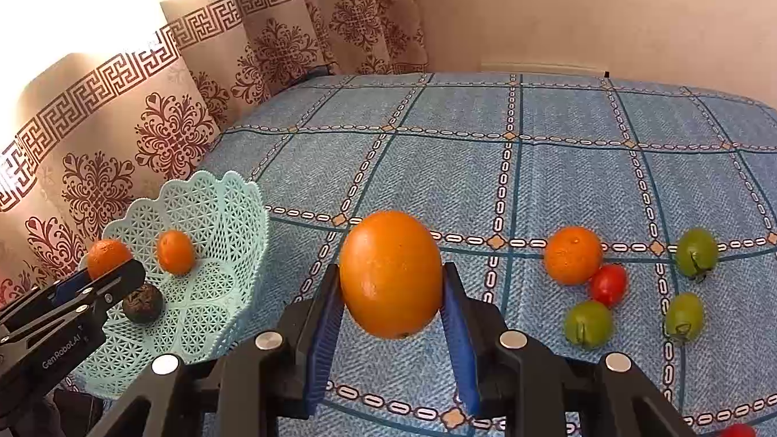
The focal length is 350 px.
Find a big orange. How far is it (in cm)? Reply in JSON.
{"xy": [389, 256], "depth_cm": 10.1}
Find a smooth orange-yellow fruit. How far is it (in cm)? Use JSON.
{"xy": [175, 254], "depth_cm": 25.8}
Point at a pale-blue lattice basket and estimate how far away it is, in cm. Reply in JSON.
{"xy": [223, 215], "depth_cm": 28.9}
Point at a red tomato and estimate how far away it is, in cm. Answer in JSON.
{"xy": [609, 282], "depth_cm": 17.6}
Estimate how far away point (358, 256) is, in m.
0.105
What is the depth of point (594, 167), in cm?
27.5
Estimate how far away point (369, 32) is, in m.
0.714
